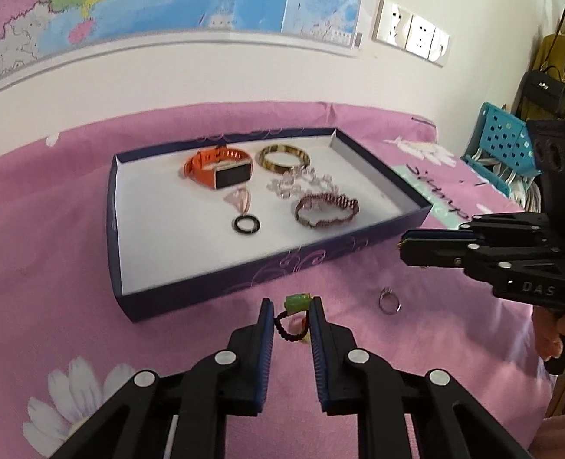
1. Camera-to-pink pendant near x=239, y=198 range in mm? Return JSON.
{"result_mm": 252}
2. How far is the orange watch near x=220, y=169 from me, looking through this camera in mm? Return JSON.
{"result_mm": 247}
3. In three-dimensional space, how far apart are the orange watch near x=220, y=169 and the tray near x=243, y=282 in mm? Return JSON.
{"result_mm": 121}
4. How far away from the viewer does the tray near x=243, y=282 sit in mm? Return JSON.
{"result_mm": 177}
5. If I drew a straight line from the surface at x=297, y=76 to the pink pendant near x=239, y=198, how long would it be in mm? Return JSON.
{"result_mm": 257}
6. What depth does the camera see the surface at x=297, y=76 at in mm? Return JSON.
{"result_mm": 376}
